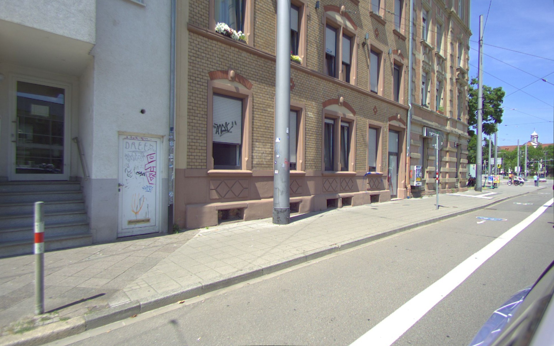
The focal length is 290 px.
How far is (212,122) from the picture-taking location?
280 inches

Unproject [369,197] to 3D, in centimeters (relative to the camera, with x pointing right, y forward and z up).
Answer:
(404, 1204, -113)

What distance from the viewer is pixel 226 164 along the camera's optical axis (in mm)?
8128

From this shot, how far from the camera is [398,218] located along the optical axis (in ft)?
28.4

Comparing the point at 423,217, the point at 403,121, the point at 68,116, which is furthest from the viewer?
the point at 403,121

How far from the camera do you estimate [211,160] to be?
8.31 m

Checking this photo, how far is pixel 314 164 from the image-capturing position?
9785mm

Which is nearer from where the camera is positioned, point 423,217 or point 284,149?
point 284,149

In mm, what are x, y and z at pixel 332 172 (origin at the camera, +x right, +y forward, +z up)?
(2115, 10276, -113)

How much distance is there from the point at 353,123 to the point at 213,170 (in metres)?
6.58

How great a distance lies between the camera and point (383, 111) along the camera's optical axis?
42.6ft

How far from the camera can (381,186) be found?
42.3 feet

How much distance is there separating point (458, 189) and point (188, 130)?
1962cm

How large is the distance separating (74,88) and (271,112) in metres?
4.91

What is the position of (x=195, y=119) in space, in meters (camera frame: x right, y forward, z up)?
(-1.85, 6.82, 1.16)

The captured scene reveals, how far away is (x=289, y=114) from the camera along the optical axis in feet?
24.8

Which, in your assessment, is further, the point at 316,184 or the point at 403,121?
the point at 403,121

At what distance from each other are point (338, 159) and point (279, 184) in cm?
405

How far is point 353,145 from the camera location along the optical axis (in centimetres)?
1139

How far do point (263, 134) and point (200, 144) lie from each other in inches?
80.2

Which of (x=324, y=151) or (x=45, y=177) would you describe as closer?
(x=45, y=177)

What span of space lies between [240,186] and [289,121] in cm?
212

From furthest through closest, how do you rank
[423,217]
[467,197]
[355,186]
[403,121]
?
[467,197]
[403,121]
[355,186]
[423,217]
